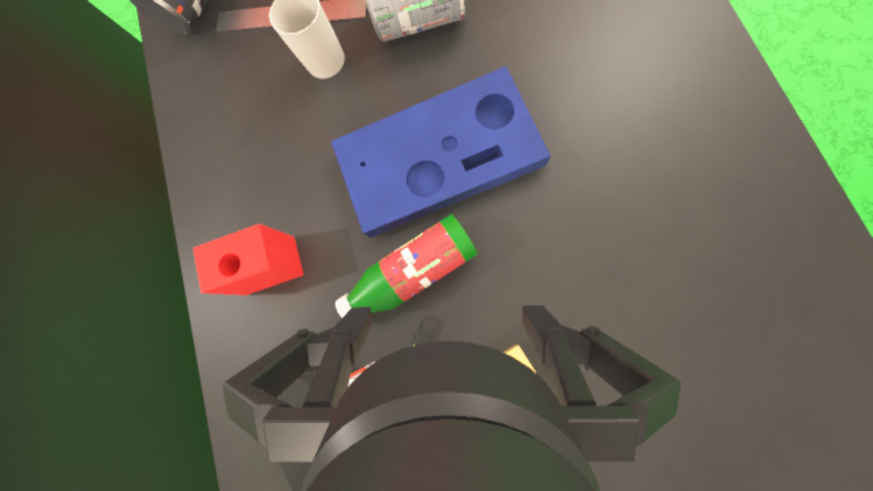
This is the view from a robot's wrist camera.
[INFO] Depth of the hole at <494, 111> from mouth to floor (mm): 16
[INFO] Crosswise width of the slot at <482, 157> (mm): 14
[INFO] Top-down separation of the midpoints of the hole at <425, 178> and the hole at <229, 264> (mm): 213
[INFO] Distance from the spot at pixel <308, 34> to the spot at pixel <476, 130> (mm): 209
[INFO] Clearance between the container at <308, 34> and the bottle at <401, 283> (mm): 245
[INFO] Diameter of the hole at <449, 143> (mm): 19
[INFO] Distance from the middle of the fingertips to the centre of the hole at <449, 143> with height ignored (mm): 181
